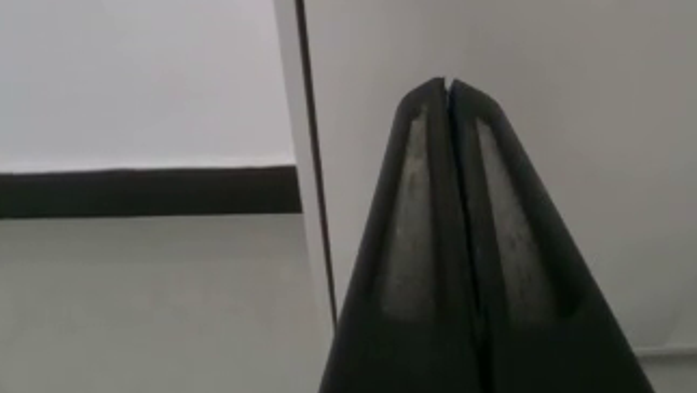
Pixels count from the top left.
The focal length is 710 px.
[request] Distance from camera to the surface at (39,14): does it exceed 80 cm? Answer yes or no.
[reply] No
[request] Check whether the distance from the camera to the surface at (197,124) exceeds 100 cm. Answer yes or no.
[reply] No
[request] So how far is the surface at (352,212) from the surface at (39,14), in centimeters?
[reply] 38.6
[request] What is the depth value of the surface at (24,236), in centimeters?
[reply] 76.9
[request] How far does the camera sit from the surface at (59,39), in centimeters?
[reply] 62.3
